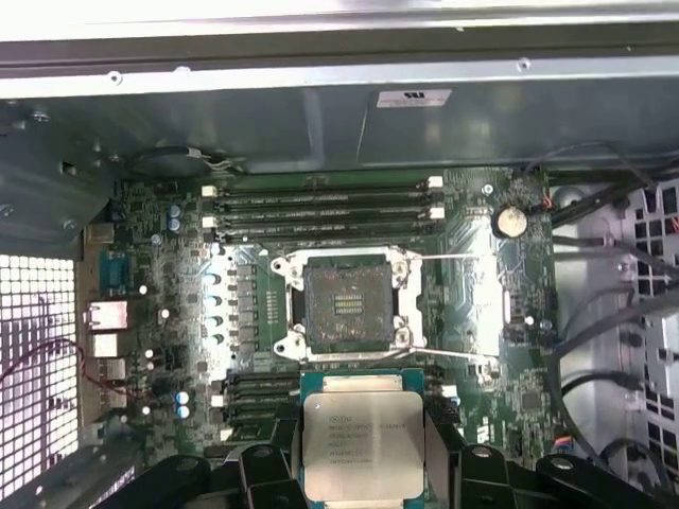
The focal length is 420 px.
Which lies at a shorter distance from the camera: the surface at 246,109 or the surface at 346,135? The closer one is the surface at 246,109.
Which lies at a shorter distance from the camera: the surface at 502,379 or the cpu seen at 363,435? The closer one is the cpu seen at 363,435.
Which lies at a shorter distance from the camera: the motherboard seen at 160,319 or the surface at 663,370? The closer one is the surface at 663,370.
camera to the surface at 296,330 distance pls Roughly 28 cm.
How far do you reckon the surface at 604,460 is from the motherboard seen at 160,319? Somewhere around 31 cm.
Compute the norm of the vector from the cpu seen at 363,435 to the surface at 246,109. My estimate is 13 cm.
